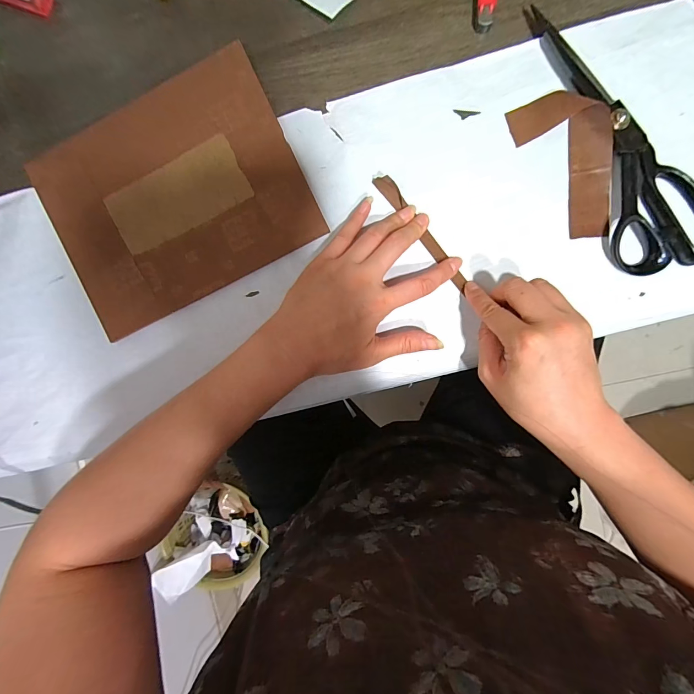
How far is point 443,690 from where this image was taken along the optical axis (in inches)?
6.84

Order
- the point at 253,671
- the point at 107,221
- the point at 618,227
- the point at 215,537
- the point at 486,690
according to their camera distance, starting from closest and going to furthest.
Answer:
the point at 486,690 → the point at 253,671 → the point at 618,227 → the point at 107,221 → the point at 215,537

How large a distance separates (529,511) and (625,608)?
93mm

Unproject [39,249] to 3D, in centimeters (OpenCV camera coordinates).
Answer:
(-29.0, -9.2, 33.8)

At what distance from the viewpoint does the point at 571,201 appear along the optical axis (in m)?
0.31

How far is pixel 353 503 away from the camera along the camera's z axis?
13.53 inches

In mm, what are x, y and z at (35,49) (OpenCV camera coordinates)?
(-289, -276, 333)

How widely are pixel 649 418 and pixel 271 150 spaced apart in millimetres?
1162

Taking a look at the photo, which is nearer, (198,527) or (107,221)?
(107,221)

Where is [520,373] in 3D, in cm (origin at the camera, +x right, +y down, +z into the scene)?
(12.3, 1.9, 25.5)

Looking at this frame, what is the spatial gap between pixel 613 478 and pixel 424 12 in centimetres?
40.8

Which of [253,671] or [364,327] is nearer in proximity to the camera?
[253,671]

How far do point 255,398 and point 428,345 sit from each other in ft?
0.48

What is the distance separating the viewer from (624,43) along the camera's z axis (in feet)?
0.98

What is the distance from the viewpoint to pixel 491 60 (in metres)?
0.31

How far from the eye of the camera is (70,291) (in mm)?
340

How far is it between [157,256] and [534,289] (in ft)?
1.07

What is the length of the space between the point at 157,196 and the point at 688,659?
18.32 inches

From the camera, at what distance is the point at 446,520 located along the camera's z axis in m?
0.27

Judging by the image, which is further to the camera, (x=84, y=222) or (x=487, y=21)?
(x=84, y=222)

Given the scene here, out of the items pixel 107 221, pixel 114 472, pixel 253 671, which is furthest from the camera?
pixel 107 221

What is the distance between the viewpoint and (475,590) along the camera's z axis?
0.21 m

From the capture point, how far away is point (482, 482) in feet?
1.10
